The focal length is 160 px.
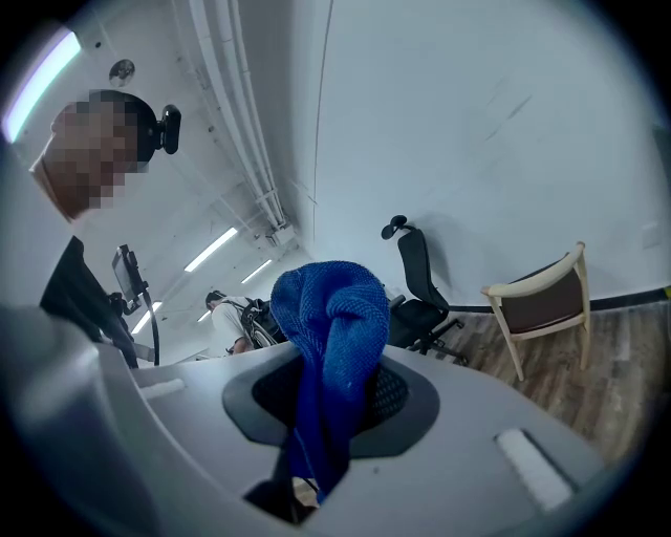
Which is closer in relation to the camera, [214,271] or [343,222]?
[343,222]

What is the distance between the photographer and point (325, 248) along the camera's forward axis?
362.3 cm

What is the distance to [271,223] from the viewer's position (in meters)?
3.824

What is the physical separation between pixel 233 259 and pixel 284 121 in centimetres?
418.7

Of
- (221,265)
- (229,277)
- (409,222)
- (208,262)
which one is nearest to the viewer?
(409,222)

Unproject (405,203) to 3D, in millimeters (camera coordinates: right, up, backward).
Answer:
(526, 468, -1091)

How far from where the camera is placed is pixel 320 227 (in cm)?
295.6

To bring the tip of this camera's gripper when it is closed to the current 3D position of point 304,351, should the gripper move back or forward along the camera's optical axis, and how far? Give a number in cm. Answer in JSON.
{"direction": "back", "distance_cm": 2.9}

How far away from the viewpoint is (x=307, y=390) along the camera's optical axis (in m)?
0.072

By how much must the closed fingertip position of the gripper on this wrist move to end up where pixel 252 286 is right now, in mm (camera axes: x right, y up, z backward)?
(-3015, -699, -5267)

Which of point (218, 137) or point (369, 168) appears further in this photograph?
point (218, 137)

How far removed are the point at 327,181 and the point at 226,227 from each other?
2.931m

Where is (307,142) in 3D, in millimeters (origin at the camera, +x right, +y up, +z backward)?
(-298, 1349, -1455)

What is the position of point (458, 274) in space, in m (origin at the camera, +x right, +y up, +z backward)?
(0.968, -0.063, -1.061)

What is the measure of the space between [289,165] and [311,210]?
0.830 m

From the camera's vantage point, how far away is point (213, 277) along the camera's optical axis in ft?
13.844

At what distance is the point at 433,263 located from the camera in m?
1.242

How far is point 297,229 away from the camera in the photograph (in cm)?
450.4

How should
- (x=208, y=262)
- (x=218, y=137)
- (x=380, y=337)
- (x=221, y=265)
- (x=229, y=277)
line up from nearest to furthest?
(x=380, y=337) < (x=218, y=137) < (x=208, y=262) < (x=221, y=265) < (x=229, y=277)

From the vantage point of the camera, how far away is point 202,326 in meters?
4.447

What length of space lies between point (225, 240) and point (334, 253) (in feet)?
7.207

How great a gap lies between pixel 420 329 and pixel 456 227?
0.701 metres

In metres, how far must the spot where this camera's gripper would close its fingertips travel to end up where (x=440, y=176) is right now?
1.027

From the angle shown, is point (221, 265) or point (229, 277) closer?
point (221, 265)

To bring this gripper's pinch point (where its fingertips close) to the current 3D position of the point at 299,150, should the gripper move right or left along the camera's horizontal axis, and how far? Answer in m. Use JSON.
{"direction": "left", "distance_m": 0.435}

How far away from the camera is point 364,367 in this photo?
7.1 centimetres

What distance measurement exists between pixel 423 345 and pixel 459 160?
1.276 meters
